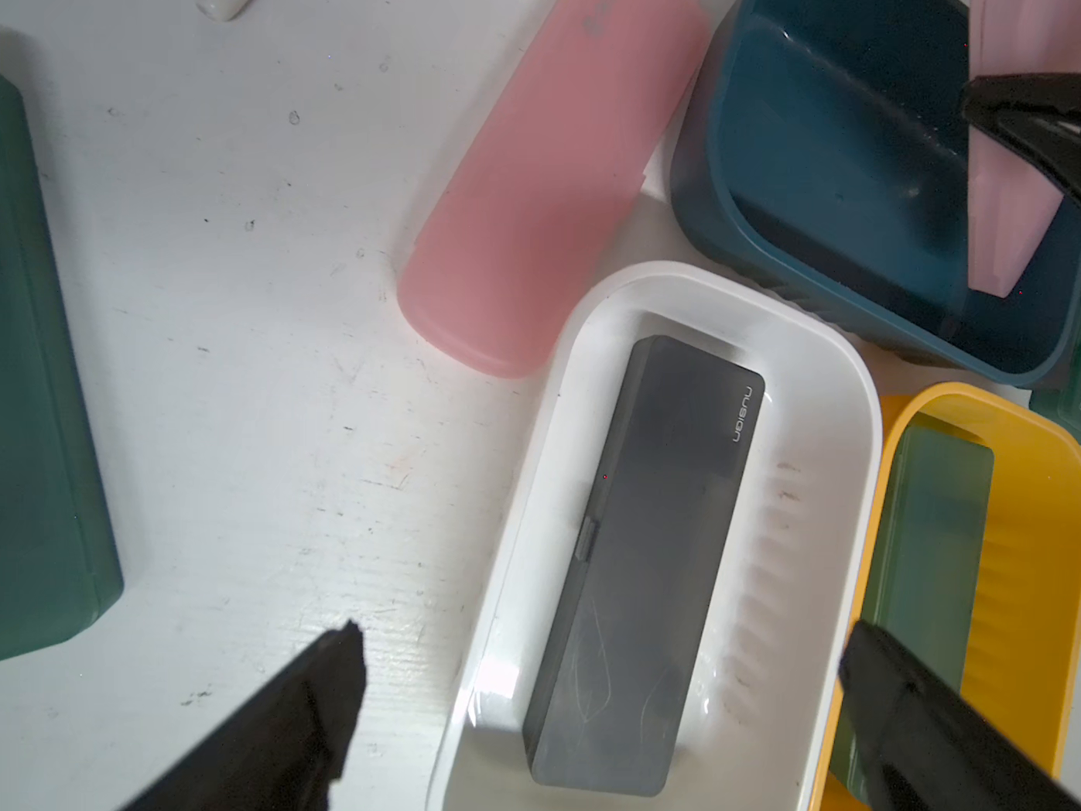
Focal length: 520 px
Q: Does the black case near (651, 537) measure narrower than 3 centimeters? Format: JSON
A: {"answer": false}
Q: To get to the pink case near (549, 176), what vertical direction in the photo does the black case near (651, 537) need to move in? Format: JSON
A: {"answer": "up"}
